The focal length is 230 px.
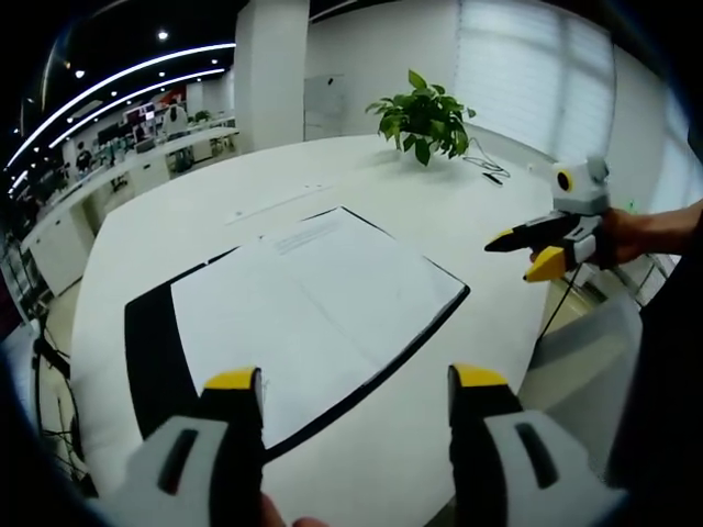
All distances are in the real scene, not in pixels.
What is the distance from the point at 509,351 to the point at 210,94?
8.016 meters

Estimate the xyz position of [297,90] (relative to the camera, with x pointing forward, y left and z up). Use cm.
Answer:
(227.0, 71.7, 218.6)

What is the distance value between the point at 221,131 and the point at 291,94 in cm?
99.8

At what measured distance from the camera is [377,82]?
2.199 meters

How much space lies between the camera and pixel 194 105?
14.329 feet

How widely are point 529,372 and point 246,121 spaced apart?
3129mm

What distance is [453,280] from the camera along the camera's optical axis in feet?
1.080

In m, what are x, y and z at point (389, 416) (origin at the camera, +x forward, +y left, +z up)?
(0.192, -0.035, -0.152)

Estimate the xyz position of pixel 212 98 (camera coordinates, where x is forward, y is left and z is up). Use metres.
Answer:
(4.623, 4.229, 4.946)

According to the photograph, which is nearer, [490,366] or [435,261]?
[490,366]

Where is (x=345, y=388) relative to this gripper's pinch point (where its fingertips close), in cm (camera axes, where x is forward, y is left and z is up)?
(9.2, 1.2, -6.6)

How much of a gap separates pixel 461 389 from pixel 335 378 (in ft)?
0.540

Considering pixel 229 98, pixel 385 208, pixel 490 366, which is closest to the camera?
pixel 490 366

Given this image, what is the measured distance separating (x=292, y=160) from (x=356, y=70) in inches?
102.37

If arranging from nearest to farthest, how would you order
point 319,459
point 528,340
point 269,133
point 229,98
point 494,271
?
1. point 319,459
2. point 528,340
3. point 494,271
4. point 269,133
5. point 229,98

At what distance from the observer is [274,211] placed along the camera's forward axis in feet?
1.579

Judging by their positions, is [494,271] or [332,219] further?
[332,219]

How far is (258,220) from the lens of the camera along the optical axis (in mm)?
454

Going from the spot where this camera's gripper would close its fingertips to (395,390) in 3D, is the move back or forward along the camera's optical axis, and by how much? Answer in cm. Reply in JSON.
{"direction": "forward", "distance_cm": 9.9}

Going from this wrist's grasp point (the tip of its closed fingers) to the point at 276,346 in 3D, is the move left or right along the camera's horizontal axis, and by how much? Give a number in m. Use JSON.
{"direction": "left", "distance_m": 0.091}

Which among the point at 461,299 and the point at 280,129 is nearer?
the point at 461,299

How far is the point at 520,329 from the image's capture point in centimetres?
27.0

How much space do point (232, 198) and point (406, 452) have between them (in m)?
0.636

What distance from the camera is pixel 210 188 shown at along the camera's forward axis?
0.600 m

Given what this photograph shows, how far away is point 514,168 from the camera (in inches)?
48.04

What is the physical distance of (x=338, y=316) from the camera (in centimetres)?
27.4

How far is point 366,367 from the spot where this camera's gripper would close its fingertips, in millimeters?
121
